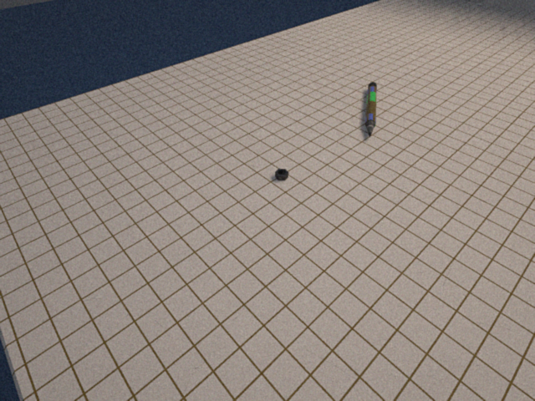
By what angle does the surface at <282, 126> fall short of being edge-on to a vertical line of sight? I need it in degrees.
90 degrees
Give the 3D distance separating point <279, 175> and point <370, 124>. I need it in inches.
4.5 inches
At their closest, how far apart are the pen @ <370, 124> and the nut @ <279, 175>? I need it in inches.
3.6 inches
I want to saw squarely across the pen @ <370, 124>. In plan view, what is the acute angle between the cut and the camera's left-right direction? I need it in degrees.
15 degrees
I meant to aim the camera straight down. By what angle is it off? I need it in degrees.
46 degrees
